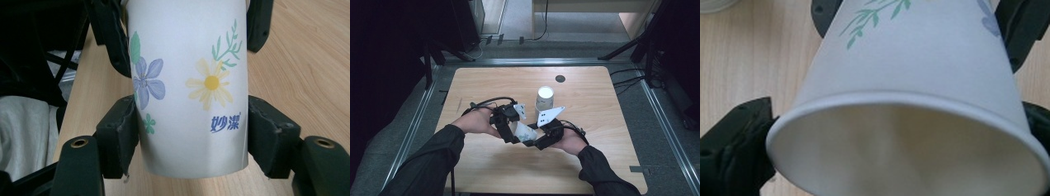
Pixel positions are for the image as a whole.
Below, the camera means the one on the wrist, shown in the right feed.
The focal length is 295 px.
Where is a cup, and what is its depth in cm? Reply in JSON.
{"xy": [920, 50], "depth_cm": 5.9}
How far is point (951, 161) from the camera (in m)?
0.092
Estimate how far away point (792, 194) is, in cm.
21.2
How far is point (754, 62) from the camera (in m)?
0.212
